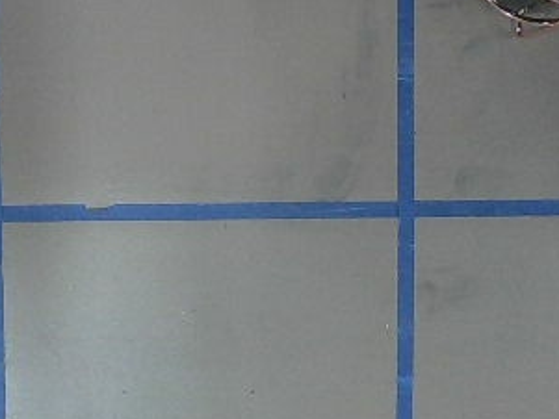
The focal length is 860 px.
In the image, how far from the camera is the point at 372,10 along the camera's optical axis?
0.502m

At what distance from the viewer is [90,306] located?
51.0 cm

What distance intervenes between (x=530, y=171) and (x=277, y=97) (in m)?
0.156

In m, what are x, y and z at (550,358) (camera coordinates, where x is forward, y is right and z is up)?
(0.518, 0.164, -0.090)

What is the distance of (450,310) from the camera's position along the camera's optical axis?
1.688ft

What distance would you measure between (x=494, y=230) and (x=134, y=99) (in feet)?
0.745

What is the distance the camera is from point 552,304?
516mm

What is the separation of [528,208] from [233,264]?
179mm

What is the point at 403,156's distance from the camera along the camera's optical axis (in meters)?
0.508

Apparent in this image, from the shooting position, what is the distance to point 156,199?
50.6 centimetres

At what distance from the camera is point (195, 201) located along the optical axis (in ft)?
1.663

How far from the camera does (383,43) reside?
503 millimetres

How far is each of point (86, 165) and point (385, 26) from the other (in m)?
0.193

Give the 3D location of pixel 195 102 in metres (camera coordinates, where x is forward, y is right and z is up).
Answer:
(0.503, -0.049, 0.063)

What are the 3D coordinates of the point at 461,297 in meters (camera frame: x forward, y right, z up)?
(0.514, 0.109, -0.053)

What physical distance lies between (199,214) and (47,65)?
123 mm

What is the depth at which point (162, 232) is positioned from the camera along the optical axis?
508 mm

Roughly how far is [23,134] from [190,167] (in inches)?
3.91
